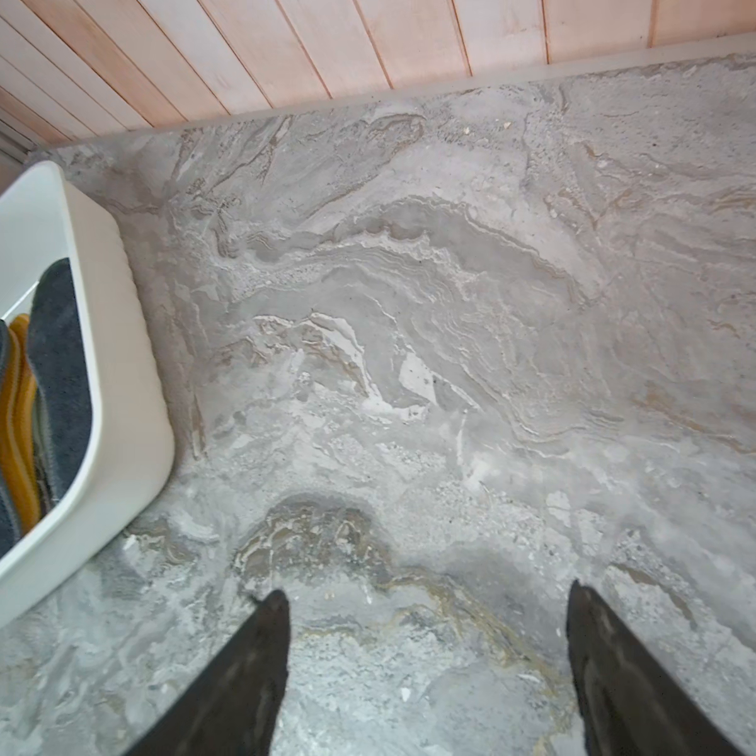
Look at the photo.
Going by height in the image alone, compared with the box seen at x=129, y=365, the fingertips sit lower.
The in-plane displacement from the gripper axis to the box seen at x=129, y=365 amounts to 9 in left and 2 in down.
